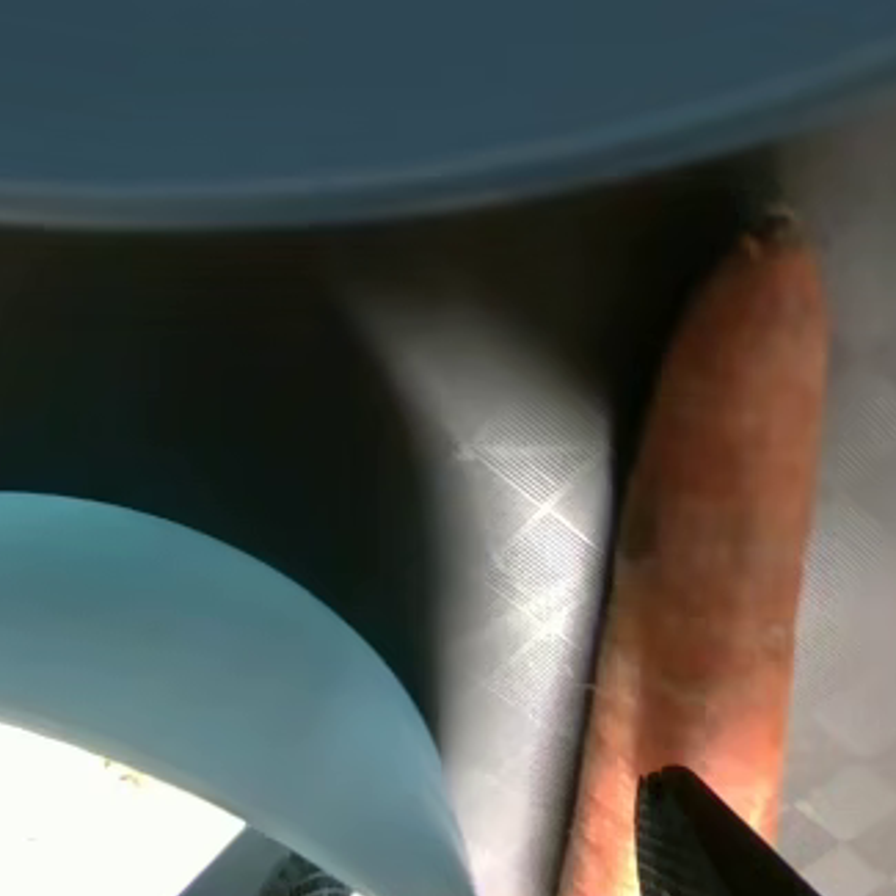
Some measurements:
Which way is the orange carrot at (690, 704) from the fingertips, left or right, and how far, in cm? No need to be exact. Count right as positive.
2
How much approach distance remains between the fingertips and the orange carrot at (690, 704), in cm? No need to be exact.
1
